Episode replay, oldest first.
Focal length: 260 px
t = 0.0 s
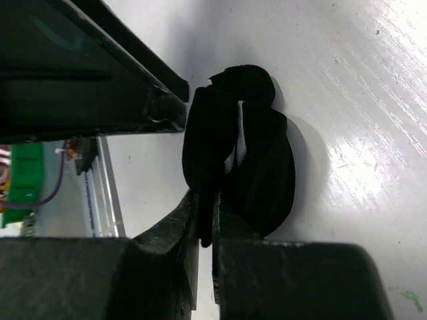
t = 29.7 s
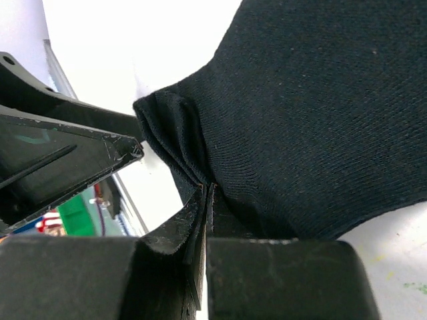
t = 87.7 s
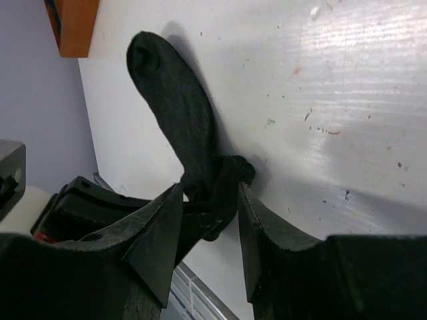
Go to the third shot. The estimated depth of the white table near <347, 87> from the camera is 13.6 cm.
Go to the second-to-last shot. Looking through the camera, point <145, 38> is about 16.4 cm away.
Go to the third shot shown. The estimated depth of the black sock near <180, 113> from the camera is 26.2 cm.
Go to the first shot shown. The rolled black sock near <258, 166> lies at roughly 12.1 cm from the camera.
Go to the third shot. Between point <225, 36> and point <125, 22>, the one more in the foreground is point <225, 36>.
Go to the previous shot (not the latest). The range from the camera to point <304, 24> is 7.8 cm.
